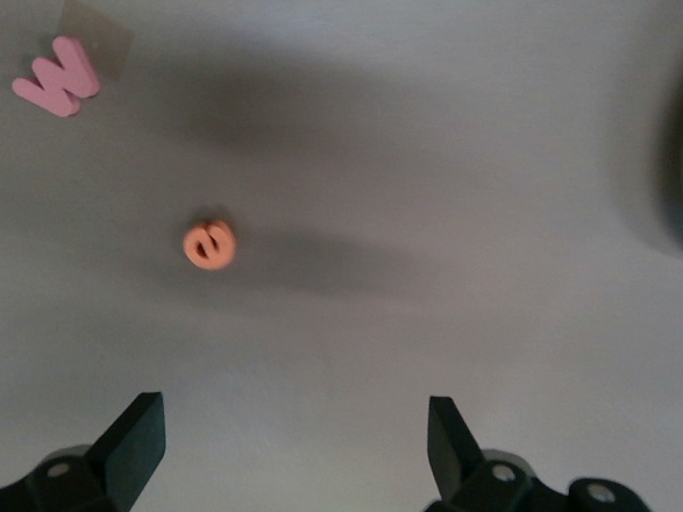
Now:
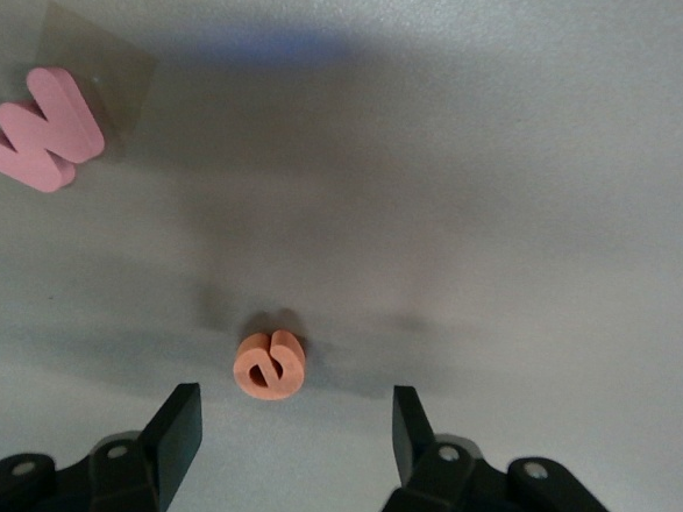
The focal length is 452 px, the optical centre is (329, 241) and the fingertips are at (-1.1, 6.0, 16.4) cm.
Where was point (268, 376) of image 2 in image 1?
[208, 250]
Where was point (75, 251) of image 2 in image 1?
[78, 158]
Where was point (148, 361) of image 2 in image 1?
[123, 241]
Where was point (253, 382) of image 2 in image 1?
[197, 254]
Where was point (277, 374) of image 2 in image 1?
[215, 249]
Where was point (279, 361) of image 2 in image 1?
[216, 240]
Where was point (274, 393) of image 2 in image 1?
[212, 264]
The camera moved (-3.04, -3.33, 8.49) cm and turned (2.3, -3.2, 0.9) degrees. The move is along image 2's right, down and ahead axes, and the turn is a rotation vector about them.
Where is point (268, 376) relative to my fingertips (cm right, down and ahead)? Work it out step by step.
Match in image 1: (208, 250)
Lens distortion: small
Corrected for the turn = (208, 250) rotated by (-2.3, 3.2, -0.9) degrees = (235, 270)
Shift in y = 270 - 376 = -106 px
Pixels from centre = 270 - 241 = 29 px
Depth = (focal length * move down - pixels from centre * move ahead) / shift = (452 * (-3.33) - 29 * 8.49) / (-106) = (-1505.16 - 246.21) / (-106) = -1751.37 / (-106) = 16.5 cm
Right of the camera = (x - centre x) * depth / focal length = (268 - 329) * 16.5 / 452 = -2.2 cm
Down from the camera = (y - centre y) * depth / focal length = (376 - 241) * 16.5 / 452 = 4.9 cm
From the fingertips = (right, down, depth) - fingertips = (-2.2, 4.9, 16.5) - (-1.1, 6.0, 16.4) = (-1.1, -1.1, 0.1) cm
Between the fingers? yes
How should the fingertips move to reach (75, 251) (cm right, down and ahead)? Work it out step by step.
Match in image 1: (78, 158)
Lens distortion: small
Corrected for the turn = (78, 158) rotated by (-2.3, 3.2, -0.9) degrees = (110, 182)
Shift in y = 182 - 251 = -69 px
Pixels from centre = 182 - 241 = -59 px
Depth = (focal length * move down - pixels from centre * move ahead) / shift = (452 * (-3.33) - (-59) * 8.49) / (-69) = (-1505.16 - (-500.91)) / (-69) = -1004.25 / (-69) = 14.6 cm
Right of the camera = (x - centre x) * depth / focal length = (75 - 329) * 14.6 / 452 = -8.2 cm
Down from the camera = (y - centre y) * depth / focal length = (251 - 241) * 14.6 / 452 = 0.3 cm
From the fingertips = (right, down, depth) - fingertips = (-8.2, 0.3, 14.6) - (-1.1, 6.0, 16.4) = (-7.1, -5.7, -1.8) cm
Between the fingers? no
